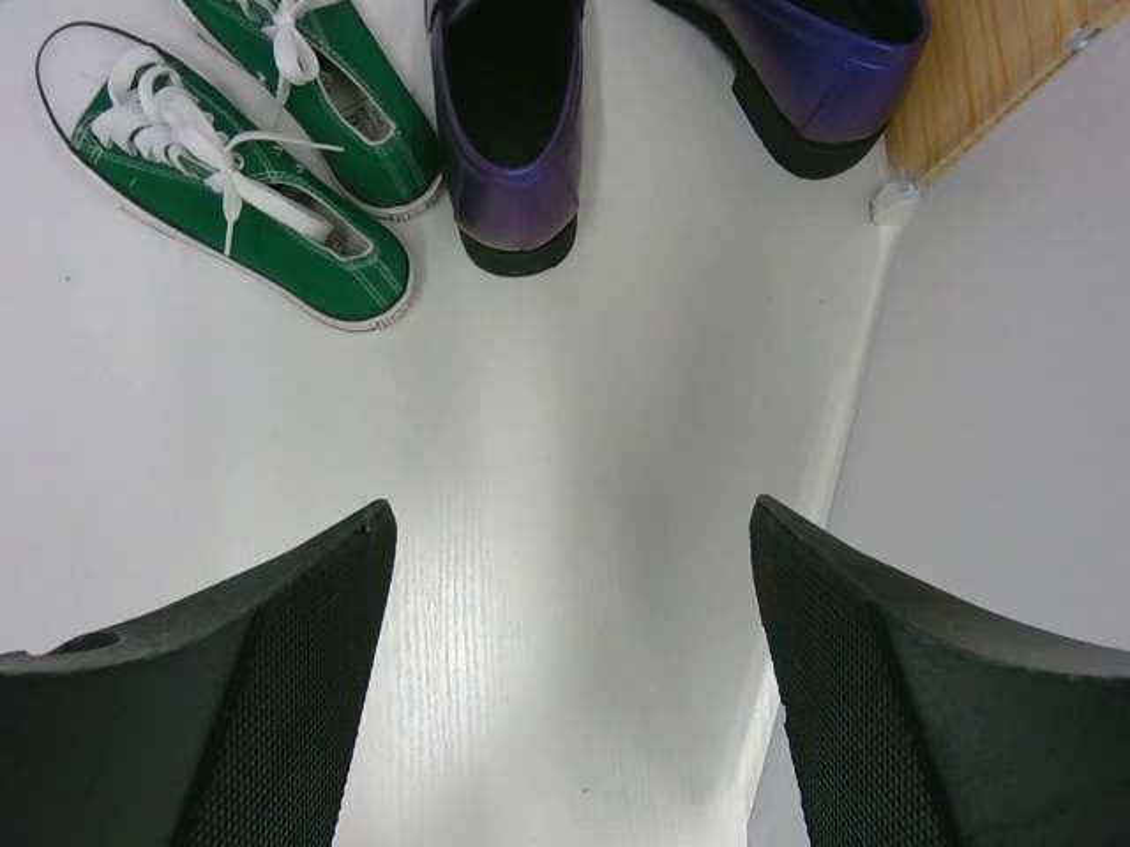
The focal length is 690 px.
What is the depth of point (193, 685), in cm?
7.1
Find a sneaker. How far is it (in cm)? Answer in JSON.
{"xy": [163, 140], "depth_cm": 36.2}
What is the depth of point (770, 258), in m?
0.436
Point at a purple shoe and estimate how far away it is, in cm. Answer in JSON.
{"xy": [504, 53], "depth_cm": 37.9}
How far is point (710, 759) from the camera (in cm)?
39.9
